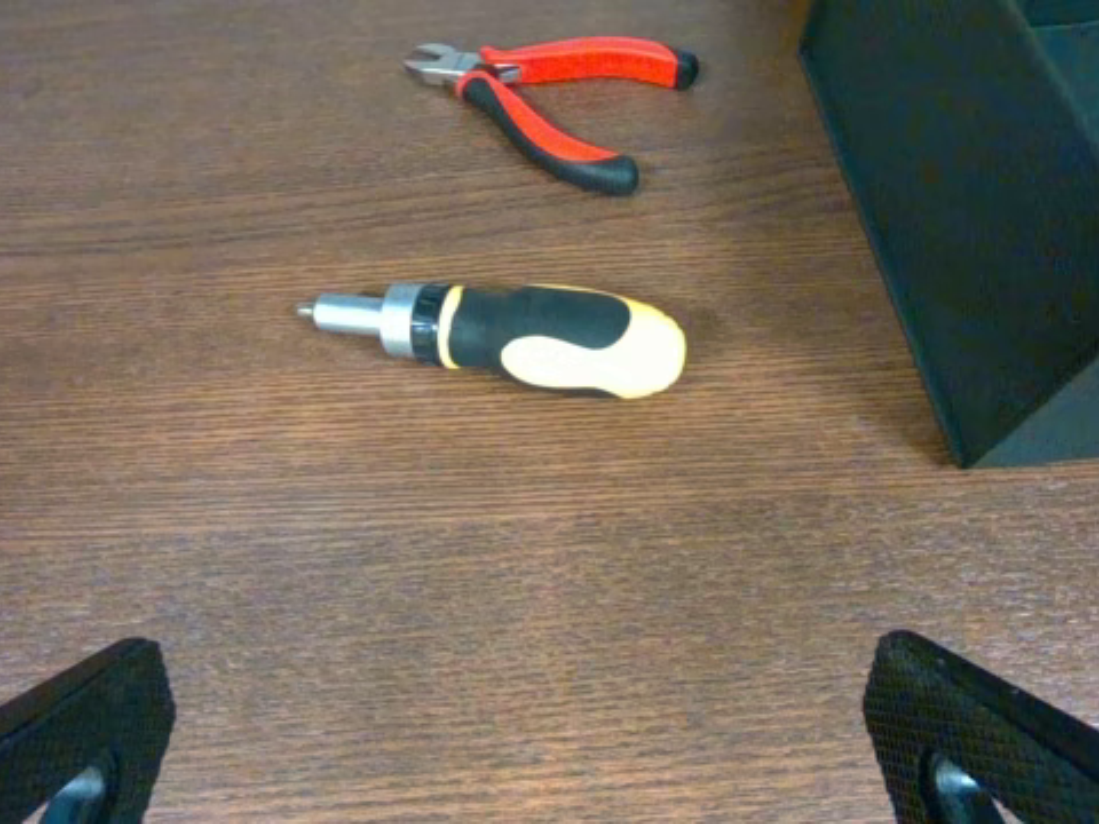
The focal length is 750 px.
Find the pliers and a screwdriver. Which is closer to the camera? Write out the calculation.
Pliers: pixel (630, 58), depth ≈ 27.8 cm
Screwdriver: pixel (571, 339), depth ≈ 19.7 cm
Compare the depths: 19.7 < 27.8
Answer: screwdriver
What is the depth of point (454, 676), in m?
0.186
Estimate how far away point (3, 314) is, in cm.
25.0
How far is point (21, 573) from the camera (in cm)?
20.6
